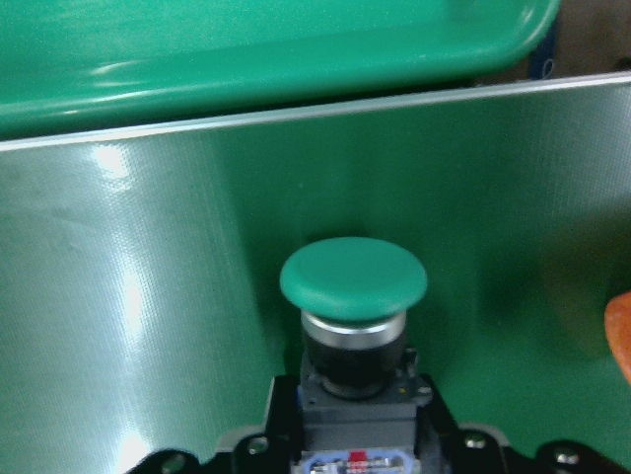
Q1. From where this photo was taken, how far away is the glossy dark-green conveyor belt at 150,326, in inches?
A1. The glossy dark-green conveyor belt at 150,326 sits about 5.7 in away.

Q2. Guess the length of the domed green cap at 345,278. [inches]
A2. Somewhere around 1.6 in.

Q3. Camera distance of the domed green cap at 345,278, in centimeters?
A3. That's 12.5 cm.

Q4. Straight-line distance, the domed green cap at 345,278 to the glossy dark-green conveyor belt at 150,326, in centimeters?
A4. Somewhere around 6.6 cm.

